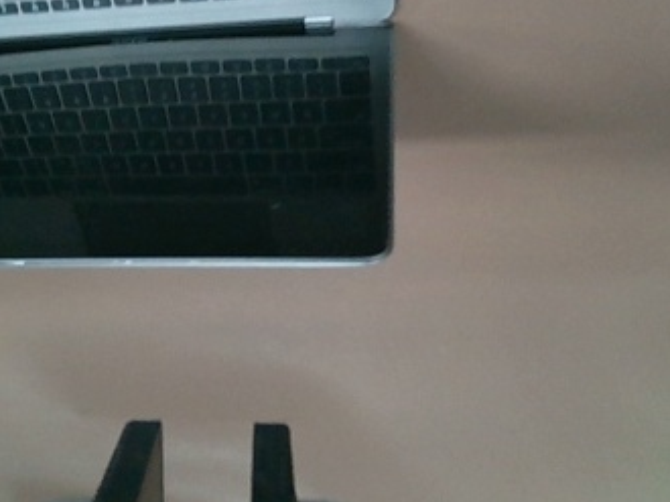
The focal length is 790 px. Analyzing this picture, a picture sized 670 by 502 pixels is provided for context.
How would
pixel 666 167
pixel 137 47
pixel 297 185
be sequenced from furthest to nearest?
pixel 666 167
pixel 137 47
pixel 297 185

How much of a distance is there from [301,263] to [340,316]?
28.3cm

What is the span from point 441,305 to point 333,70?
208 mm

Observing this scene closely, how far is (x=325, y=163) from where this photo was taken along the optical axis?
0.31 metres

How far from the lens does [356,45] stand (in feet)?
1.33

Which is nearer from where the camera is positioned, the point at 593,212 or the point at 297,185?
the point at 297,185

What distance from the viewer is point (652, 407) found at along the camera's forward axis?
0.57 metres

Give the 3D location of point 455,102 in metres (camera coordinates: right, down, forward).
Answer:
(0.068, -0.086, 0.454)

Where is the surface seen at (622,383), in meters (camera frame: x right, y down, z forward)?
(0.194, 0.088, 0.563)

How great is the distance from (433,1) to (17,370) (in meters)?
0.41

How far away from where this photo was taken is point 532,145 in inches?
18.34

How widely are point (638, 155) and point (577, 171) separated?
3.4 cm

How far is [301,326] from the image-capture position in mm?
552

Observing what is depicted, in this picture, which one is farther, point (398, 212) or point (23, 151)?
point (398, 212)

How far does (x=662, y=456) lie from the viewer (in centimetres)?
60.1

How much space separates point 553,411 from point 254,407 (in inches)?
8.44

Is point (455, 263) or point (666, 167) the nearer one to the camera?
point (666, 167)

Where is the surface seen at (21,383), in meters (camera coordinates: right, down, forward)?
(-0.244, 0.103, 0.599)

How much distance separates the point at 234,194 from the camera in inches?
11.87

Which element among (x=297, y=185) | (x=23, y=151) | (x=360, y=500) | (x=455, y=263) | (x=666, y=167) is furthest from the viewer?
(x=360, y=500)

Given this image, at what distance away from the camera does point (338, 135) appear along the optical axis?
1.088 feet

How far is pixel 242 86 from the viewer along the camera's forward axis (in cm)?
38.0

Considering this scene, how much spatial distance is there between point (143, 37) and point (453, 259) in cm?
23.7
